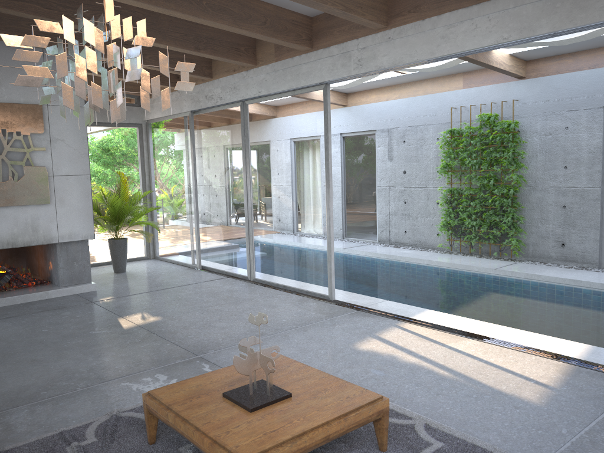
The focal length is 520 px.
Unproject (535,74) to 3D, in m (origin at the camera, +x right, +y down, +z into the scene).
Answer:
(3.87, -2.53, 8.69)

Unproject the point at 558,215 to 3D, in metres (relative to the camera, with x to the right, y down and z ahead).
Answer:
(4.17, -0.18, 8.52)

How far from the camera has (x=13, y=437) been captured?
344 centimetres

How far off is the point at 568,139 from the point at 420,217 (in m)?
3.20

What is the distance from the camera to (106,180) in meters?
9.90

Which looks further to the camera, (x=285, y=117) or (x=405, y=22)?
(x=285, y=117)

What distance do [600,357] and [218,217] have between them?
5.90 metres

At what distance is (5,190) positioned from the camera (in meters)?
6.88

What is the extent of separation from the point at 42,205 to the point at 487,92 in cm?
745

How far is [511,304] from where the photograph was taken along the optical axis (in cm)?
655

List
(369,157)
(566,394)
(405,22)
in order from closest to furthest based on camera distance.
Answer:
(566,394) < (405,22) < (369,157)

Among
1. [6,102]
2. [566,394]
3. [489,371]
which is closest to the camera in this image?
[566,394]

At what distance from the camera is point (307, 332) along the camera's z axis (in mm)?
5471

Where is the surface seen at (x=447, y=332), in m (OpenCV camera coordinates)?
(1.48, 1.08, 5.32)

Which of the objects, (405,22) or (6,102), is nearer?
(405,22)

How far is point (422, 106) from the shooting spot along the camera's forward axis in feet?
33.9

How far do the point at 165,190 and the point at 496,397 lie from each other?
7.54 metres

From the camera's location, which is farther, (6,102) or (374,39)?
(6,102)

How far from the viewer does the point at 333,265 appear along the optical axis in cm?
669

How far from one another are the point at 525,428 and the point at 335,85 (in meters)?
8.14

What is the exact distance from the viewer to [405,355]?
4703 mm

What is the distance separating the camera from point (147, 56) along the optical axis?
742 cm

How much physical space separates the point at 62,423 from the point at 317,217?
3.97 metres
